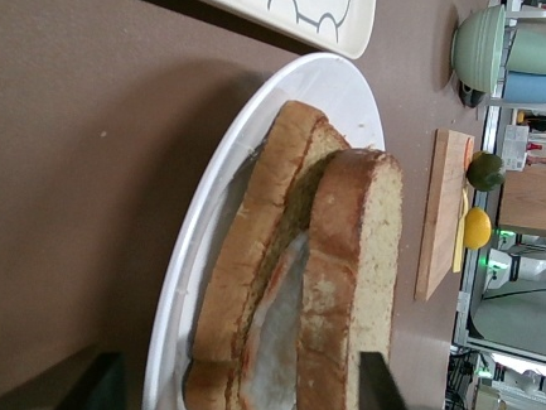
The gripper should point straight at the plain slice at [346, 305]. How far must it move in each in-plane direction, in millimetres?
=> 35 mm to the right, 22 mm up
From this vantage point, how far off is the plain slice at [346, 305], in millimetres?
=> 163 mm
